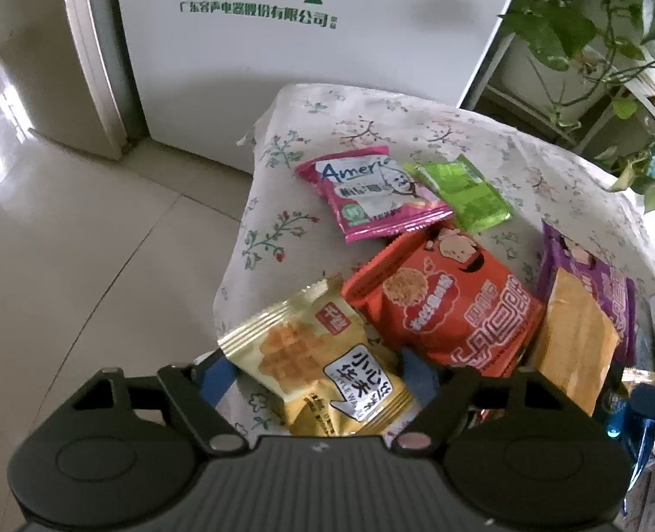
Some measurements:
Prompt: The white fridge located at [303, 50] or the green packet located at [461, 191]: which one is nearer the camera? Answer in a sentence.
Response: Out of the white fridge located at [303, 50] and the green packet located at [461, 191], closest to the camera is the green packet.

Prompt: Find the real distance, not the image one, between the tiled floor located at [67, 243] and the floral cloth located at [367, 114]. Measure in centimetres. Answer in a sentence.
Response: Going straight from the tiled floor located at [67, 243] to the floral cloth located at [367, 114] covers 55.4 centimetres.

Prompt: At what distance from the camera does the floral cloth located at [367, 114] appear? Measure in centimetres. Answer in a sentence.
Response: The camera sees the floral cloth located at [367, 114] at a depth of 26.8 centimetres.

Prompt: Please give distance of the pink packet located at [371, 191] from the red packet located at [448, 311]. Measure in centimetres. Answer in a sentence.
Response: A straight line from the pink packet located at [371, 191] to the red packet located at [448, 311] would be 8.2 centimetres long.

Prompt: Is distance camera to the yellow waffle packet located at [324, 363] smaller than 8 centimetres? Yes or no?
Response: No

